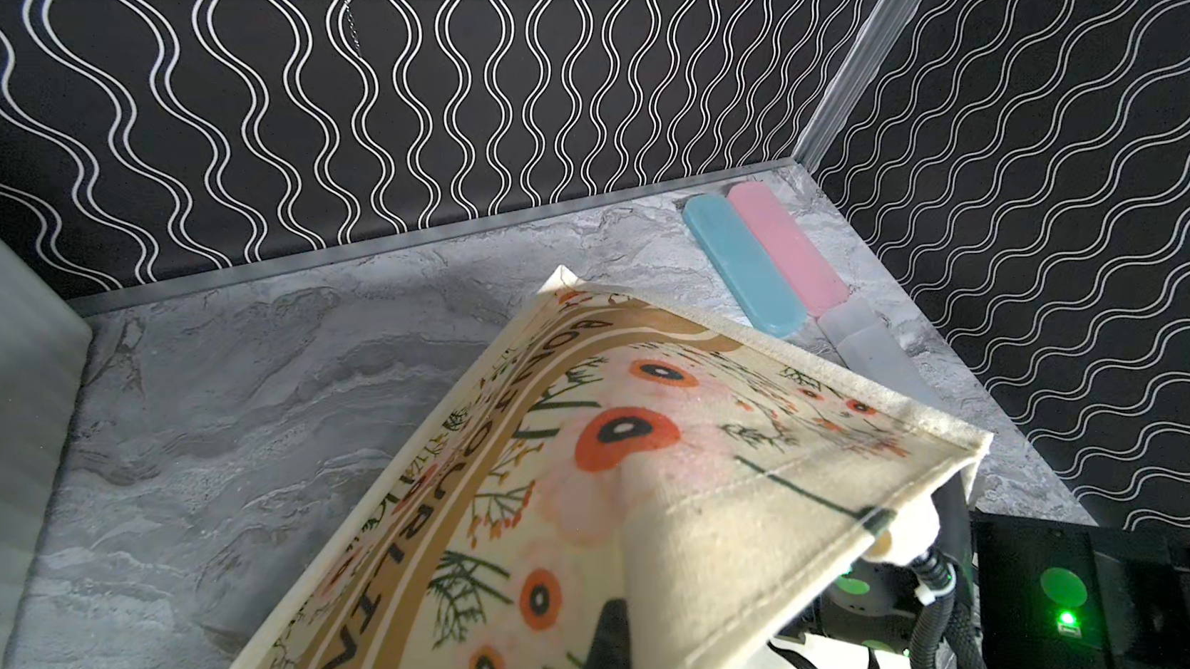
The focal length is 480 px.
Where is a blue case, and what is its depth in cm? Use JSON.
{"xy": [772, 307], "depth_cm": 61.2}
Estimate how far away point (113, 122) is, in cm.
35.0
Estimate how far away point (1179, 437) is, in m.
0.520
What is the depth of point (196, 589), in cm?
33.6
